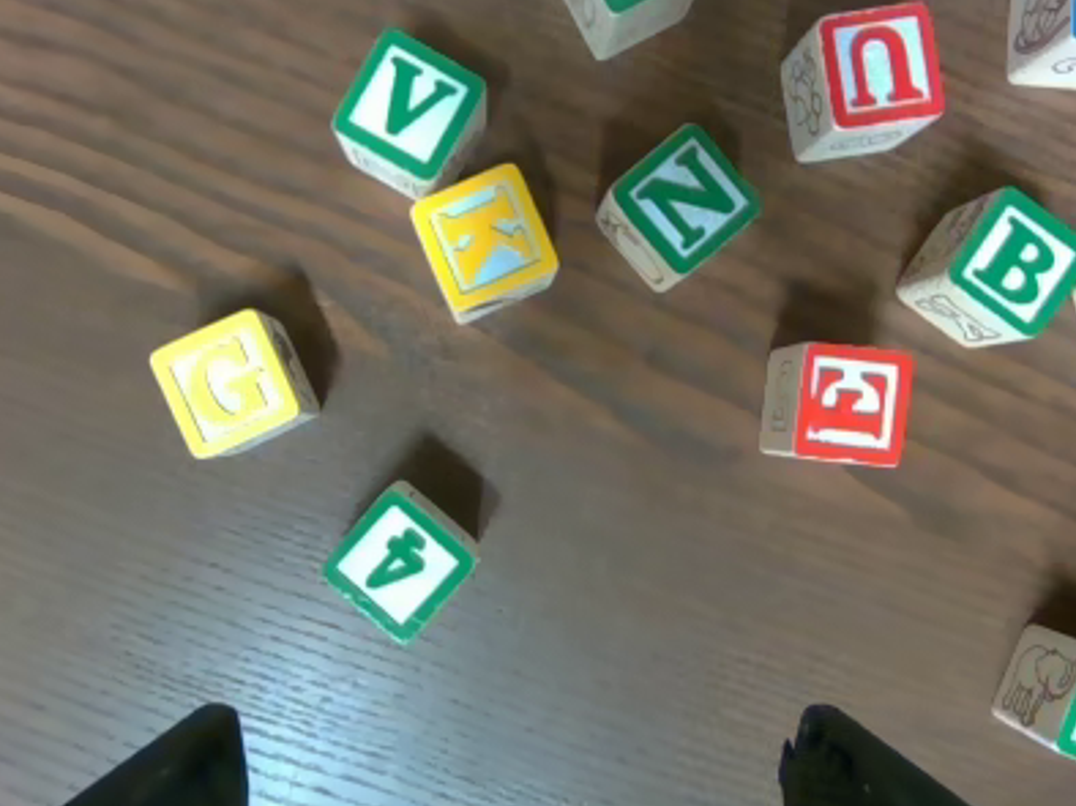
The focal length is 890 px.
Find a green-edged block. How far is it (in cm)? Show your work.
Pixel: (402, 564)
Endpoints: (360, 611), (442, 515)
Apparent size = sqrt((442 - 360)^2 + (611 - 515)^2) = 126 px
Actual size ≈ 3.2 cm
Distance = focal length * actual size / apparent size = 890 * 3.2 / 126 = 22.6 cm
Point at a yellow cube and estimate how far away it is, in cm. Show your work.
Pixel: (482, 228)
Endpoints: (461, 185), (511, 301)
Apparent size = sqrt((511 - 461)^2 + (301 - 185)^2) = 126 px
Actual size ≈ 3.2 cm
Distance = focal length * actual size / apparent size = 890 * 3.2 / 126 = 22.6 cm
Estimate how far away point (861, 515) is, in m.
0.26
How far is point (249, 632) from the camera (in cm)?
25.7
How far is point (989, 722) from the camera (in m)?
0.26
